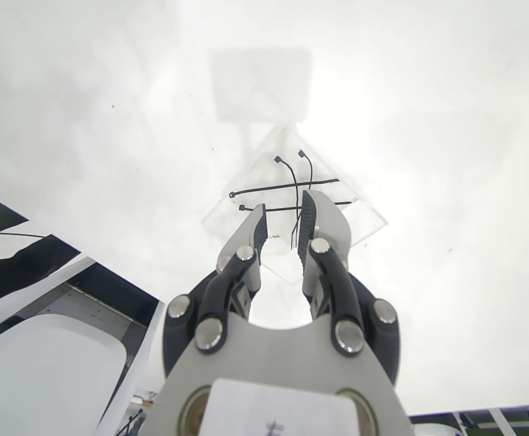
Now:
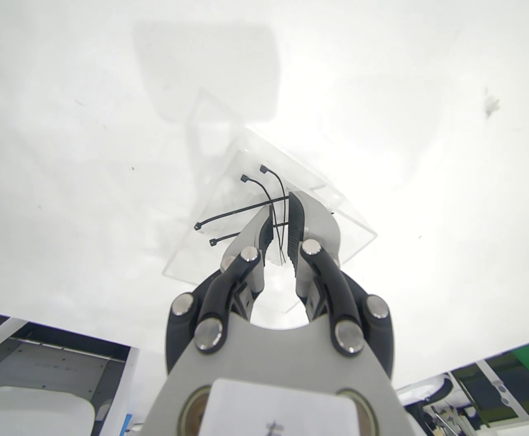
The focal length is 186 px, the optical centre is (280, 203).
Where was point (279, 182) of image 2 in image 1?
[309, 167]
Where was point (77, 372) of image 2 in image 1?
[105, 325]
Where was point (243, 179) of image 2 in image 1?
[276, 160]
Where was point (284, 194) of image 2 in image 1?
[310, 179]
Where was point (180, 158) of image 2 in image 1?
[229, 137]
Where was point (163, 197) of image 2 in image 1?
[210, 168]
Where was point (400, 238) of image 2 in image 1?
[414, 235]
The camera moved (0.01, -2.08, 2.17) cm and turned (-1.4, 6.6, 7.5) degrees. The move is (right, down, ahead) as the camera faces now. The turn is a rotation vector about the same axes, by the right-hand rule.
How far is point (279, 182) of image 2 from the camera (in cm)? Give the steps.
In image 1: (309, 167)
Lens distortion: small
With the camera's turn undone = (309, 167) rotated by (1.4, -6.6, -7.5) degrees = (282, 161)
Disparity in y = 161 - 182 = -21 px
Pixels from centre = 161 - 203 = -42 px
Depth = (focal length × move down - pixels from centre × move ahead) / disparity = (186 × (-2.08) - (-42) × 2.17) / (-21) = (-386.88 - (-91.14)) / (-21) = -295.74 / (-21) = 14.1 cm
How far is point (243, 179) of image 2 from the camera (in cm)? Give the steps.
In image 1: (276, 160)
Lens distortion: small
With the camera's turn undone = (276, 160) rotated by (1.4, -6.6, -7.5) degrees = (248, 157)
Disparity in y = 157 - 179 = -22 px
Pixels from centre = 157 - 203 = -46 px
Depth = (focal length × move down - pixels from centre × move ahead) / disparity = (186 × (-2.08) - (-46) × 2.17) / (-22) = (-386.88 - (-99.82)) / (-22) = -287.06 / (-22) = 13.0 cm
